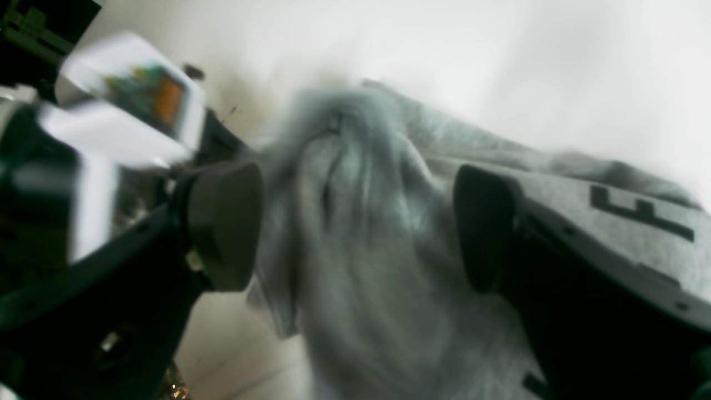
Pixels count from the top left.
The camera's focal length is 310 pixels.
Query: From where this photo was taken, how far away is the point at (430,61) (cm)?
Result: Somewhere near 21.7 centimeters.
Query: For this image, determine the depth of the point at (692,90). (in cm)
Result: Looks like 15.8 centimeters.
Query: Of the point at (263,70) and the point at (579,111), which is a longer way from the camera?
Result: I'd go with the point at (263,70).
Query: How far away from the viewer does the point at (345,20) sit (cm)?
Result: Looks like 25.5 centimeters.
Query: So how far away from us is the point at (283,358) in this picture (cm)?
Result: Roughly 21.9 centimeters.
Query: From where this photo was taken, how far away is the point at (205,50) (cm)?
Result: It's about 32.8 centimeters away.
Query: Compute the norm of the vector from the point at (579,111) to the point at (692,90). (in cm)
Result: About 5.4 centimeters.
